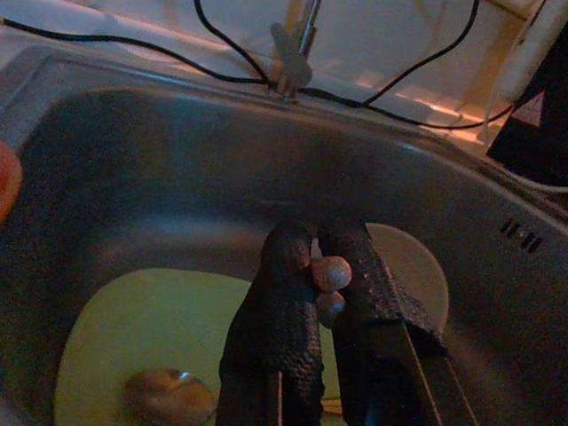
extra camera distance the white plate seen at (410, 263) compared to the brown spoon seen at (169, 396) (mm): 84
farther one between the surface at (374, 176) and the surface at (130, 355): surface at (374, 176)
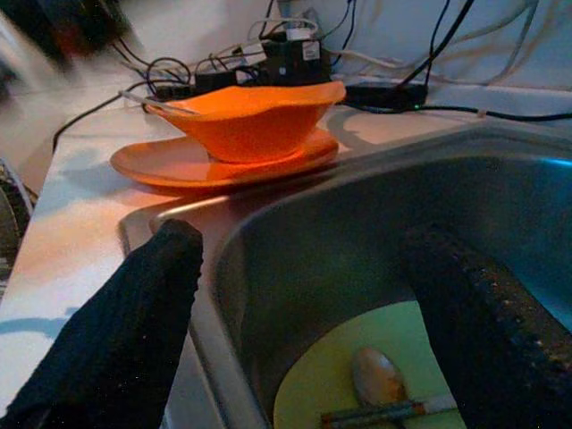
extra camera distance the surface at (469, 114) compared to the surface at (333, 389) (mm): 145
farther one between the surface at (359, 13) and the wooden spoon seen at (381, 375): surface at (359, 13)
